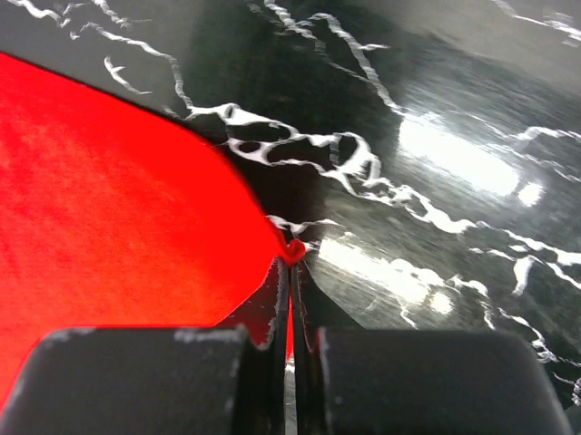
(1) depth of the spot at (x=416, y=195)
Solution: 7.1 in
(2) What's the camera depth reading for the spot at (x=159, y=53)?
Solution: 7.0 in
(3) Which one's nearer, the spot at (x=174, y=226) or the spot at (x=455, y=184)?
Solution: the spot at (x=455, y=184)
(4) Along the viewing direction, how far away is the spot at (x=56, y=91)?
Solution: 7.6 in
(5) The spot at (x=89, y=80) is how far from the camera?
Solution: 7.5 in
